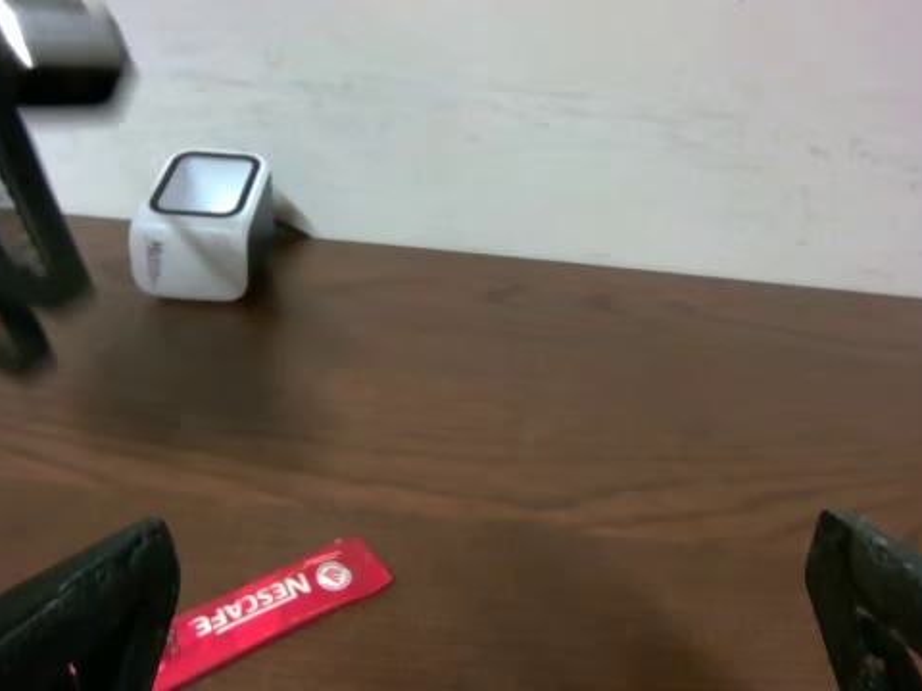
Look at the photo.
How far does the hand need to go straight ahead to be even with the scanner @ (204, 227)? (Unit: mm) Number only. 378
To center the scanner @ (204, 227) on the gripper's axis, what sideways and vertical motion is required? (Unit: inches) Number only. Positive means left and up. +8.2, -1.6
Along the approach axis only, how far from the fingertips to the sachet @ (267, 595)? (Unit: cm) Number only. 12.3
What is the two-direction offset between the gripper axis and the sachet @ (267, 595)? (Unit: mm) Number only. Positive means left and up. +92, -136
